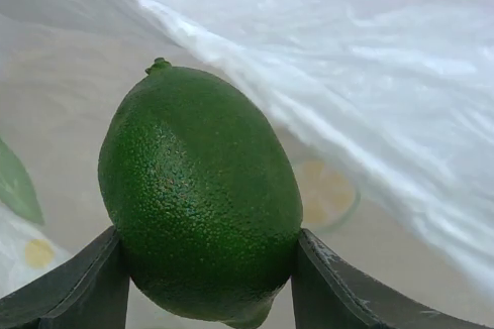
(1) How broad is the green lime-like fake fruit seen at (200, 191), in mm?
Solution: roughly 63 mm
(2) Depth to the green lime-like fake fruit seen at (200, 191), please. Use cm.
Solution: roughly 11.5 cm
